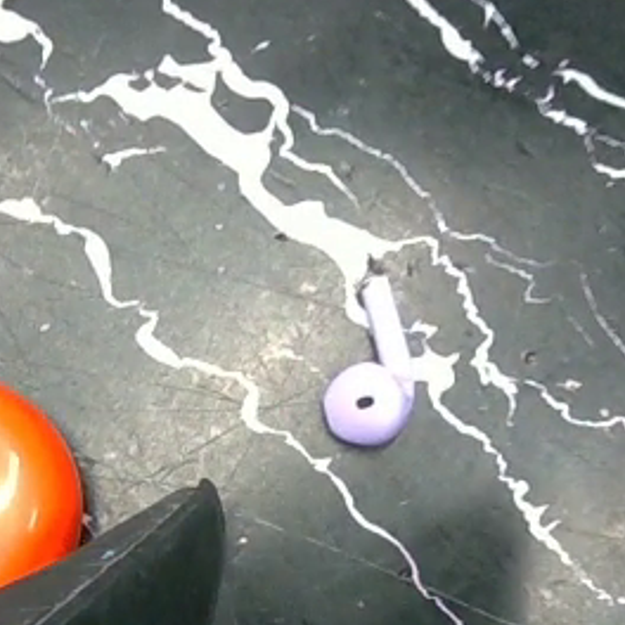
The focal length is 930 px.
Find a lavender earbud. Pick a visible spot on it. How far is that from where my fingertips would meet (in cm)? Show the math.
Where the fingertips would meet: at (435, 515), depth ≈ 14.9 cm
Lavender earbud: at (365, 403), depth ≈ 17.4 cm
Ahead = object depth − fingertip depth = 17.4 − 14.9 = 2.5 cm
Right of the fingertips ≈ -1.3 cm
Down from the fingertips ≈ -1.8 cm
Straight-line distance = √(ahead² + right² + down²) = √(2.5² + (-1.3)² + (-1.8)²) = 3.3 cm
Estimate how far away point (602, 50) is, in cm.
20.5
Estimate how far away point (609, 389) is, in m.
0.195
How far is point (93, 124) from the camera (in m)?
0.180
